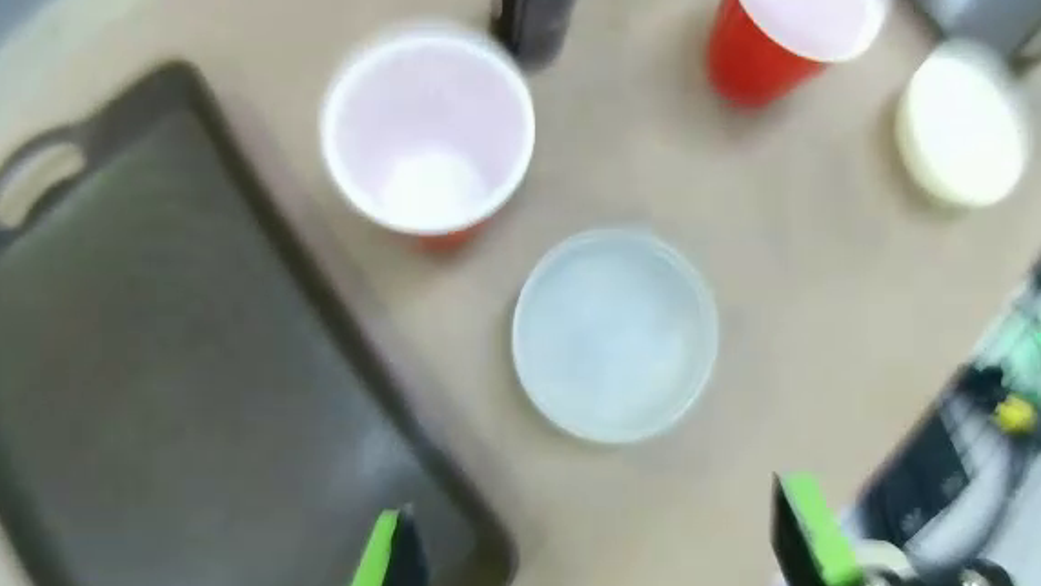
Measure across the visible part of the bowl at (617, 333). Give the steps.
Actual span ≈ 11.8 cm
Opposite edges: (538, 411), (689, 260)
Span in the image = √((689 - 538)² + (411 - 260)²) = 214 px
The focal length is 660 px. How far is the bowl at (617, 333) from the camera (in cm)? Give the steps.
Depth = focal length · actual span / span in the image = 660 · 11.8 / 214 = 36.4 cm
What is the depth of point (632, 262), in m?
0.375
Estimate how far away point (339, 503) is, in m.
0.347
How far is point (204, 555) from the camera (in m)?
0.323
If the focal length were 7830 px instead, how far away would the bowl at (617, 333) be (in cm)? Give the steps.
Depth = focal length · actual span / span in the image = 7830 · 11.8 / 214 = 431.7 cm
